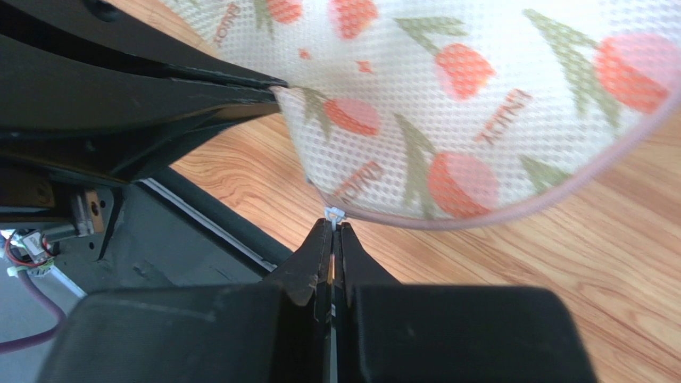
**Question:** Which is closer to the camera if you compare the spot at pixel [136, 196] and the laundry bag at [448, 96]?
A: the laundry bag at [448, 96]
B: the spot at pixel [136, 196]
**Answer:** A

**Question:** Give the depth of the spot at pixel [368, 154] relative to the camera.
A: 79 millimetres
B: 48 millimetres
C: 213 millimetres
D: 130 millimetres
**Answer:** D

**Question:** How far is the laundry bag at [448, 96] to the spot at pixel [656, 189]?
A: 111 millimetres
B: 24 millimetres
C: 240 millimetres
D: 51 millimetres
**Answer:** A

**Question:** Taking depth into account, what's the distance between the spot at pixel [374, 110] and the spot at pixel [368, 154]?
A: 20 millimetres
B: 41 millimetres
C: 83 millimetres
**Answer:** A

